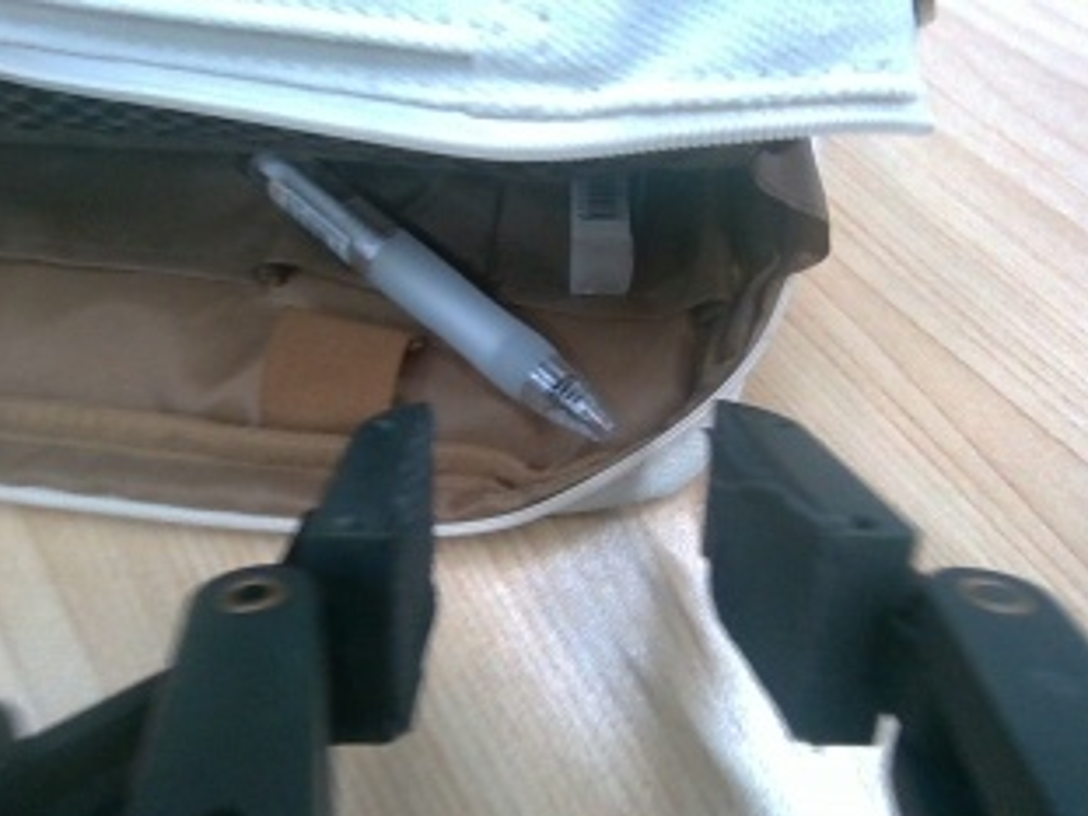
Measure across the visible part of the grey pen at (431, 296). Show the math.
Actual size ≈ 1.1 cm
Endpoints: (414, 318), (453, 269)
Size in the image = √((453 - 414)² + (318 - 269)²) = 63 px
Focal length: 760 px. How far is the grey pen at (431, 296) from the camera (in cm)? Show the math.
Distance from the camera = focal length × actual size / size in the image = 760 × 1.1 / 63 = 13.3 cm
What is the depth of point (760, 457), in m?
0.09
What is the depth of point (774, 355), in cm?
14.8
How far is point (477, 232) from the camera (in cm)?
15.4
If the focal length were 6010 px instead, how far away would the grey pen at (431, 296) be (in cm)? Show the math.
Distance from the camera = focal length × actual size / size in the image = 6010 × 1.1 / 63 = 104.9 cm
